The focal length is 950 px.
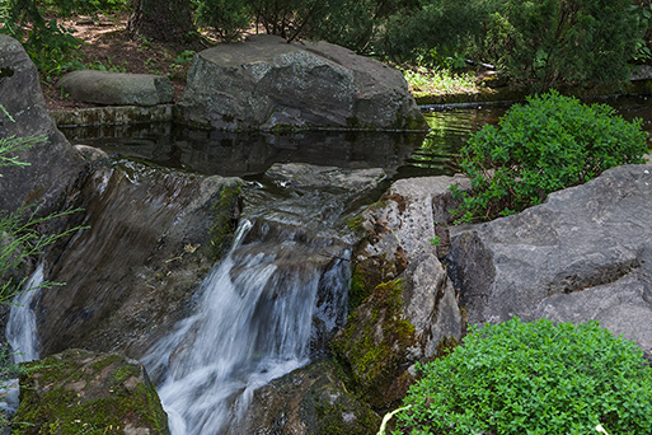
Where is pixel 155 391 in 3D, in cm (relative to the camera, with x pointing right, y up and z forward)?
(-115, -118, 642)

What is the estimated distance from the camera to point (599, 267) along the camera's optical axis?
6349 millimetres

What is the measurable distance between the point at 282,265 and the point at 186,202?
4.47 feet

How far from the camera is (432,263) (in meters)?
6.71

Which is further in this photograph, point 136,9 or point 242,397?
point 136,9

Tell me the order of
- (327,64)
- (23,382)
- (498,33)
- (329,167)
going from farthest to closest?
(498,33), (327,64), (329,167), (23,382)

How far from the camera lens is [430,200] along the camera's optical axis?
7652mm

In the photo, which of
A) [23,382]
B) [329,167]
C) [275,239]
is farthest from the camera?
[329,167]

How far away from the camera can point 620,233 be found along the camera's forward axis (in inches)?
257

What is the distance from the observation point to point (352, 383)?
6614mm

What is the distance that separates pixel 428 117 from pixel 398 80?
110 cm

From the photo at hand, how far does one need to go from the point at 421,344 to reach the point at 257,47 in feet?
26.5

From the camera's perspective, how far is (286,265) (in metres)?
7.61

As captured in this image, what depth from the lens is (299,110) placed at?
43.2 ft

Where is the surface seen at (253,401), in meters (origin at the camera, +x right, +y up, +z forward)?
(-0.51, -1.30, 6.67)

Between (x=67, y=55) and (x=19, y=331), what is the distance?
25.0 feet

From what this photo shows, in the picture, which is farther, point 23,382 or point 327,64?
point 327,64

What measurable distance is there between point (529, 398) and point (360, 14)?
449 inches

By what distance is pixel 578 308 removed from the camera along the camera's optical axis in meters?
6.15

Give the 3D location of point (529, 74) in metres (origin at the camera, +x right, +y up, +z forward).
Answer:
(3.48, 2.43, 16.35)

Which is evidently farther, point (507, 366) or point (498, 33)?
point (498, 33)

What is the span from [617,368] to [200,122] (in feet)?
29.8

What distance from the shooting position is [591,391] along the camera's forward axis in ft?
14.8
